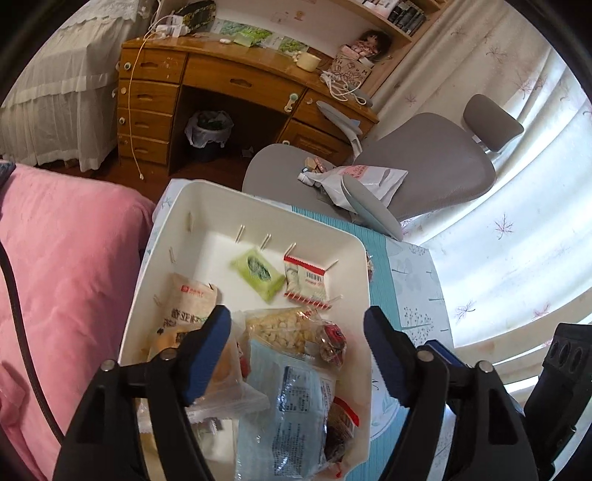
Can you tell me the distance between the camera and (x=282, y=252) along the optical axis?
0.337 metres

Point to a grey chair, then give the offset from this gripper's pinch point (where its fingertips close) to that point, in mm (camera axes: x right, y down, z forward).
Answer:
(425, 166), offset (404, -295, 457)

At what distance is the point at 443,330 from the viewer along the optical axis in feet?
1.469

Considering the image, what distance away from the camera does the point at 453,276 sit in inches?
20.11

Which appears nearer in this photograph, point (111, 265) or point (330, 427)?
point (330, 427)

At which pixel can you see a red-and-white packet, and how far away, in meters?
(305, 283), 0.308 meters

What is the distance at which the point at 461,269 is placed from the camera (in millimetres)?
490

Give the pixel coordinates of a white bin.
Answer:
(266, 201)

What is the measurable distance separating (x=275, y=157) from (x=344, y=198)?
30.7 centimetres

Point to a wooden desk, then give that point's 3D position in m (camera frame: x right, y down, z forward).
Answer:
[221,81], at (-0.283, -0.655, 0.669)

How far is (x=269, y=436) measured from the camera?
0.144 meters

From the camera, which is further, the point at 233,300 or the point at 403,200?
the point at 403,200

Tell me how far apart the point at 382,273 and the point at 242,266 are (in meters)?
0.281

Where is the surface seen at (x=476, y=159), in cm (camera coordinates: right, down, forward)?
(51.7, -26.1, 45.7)

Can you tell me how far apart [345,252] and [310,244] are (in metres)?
0.052

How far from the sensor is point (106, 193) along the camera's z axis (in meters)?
0.363

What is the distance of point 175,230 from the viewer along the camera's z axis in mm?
234

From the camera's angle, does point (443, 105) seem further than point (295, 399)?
Yes

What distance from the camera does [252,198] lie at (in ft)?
0.839

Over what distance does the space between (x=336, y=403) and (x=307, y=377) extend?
0.081m

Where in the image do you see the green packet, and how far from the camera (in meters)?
(258,273), 0.291 meters

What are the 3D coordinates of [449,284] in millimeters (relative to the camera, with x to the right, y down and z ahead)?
(424, 92, 517)
